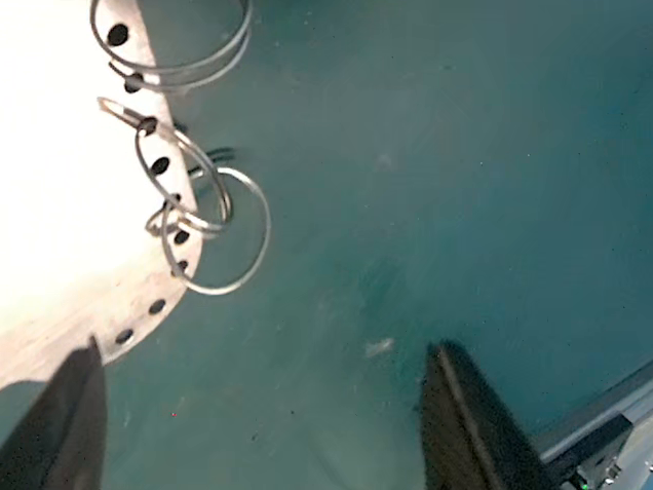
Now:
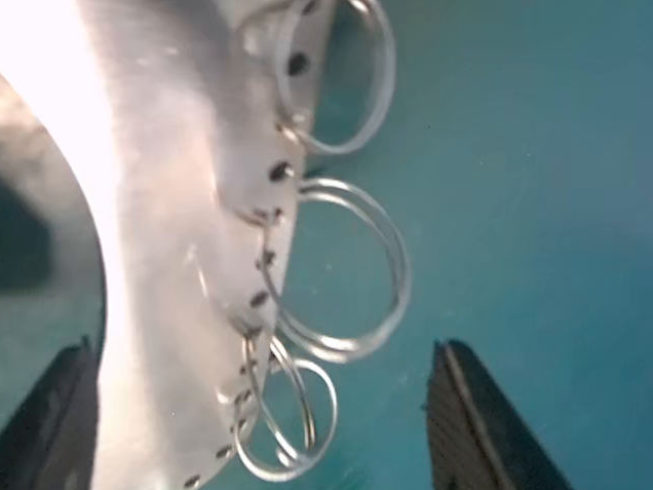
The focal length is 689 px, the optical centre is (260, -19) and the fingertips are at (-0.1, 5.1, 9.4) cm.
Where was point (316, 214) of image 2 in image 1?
out of view
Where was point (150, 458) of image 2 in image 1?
[96, 287]
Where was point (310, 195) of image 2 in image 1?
out of view
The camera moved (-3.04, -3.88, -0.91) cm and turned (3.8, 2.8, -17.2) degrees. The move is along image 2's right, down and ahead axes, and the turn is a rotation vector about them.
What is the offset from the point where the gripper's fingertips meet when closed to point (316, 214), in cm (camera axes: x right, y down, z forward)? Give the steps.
In image 1: out of view, so can't triangulate
Depth by eye ≈ 12.5 cm
Right of the camera ≈ 1.0 cm
Down from the camera ≈ 3.9 cm
From the fingertips = (right, down, depth) − fingertips = (1.0, 3.9, 12.5) − (-0.1, 5.1, 9.4) = (1.1, -1.2, 3.1) cm
Would closing now pinch that exact spot? no
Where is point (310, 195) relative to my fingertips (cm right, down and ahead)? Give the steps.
In image 1: out of view, so can't triangulate
Depth by eye ≈ 12.0 cm
Right of the camera ≈ 0.9 cm
Down from the camera ≈ 3.4 cm
From the fingertips = (right, down, depth) − fingertips = (0.9, 3.4, 12.0) − (-0.1, 5.1, 9.4) = (1.0, -1.7, 2.6) cm
Would closing now pinch that exact spot? no
